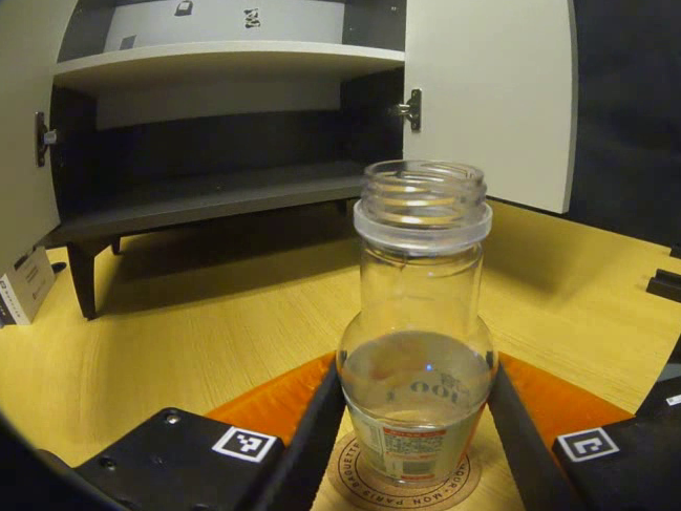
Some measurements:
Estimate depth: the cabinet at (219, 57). 0.300 meters
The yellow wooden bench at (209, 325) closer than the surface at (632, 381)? no
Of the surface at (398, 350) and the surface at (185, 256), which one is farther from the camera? the surface at (185, 256)
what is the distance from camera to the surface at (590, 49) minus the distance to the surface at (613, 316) 0.395 meters
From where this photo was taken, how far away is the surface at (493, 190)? 0.303 meters
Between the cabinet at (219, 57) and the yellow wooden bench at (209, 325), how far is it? 0.336 meters
